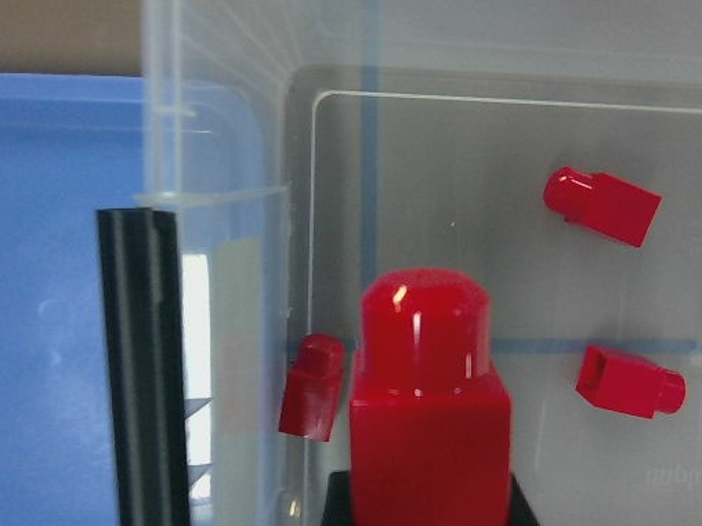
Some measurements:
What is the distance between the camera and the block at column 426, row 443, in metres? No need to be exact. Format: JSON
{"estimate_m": 0.13}
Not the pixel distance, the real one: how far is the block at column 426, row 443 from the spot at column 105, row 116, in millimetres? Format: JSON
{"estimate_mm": 324}
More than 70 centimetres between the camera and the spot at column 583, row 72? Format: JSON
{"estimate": false}
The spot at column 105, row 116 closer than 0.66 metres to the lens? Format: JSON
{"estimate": true}
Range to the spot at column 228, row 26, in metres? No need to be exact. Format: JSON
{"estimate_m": 0.27}
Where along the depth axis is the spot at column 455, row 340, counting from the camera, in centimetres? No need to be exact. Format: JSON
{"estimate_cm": 13}
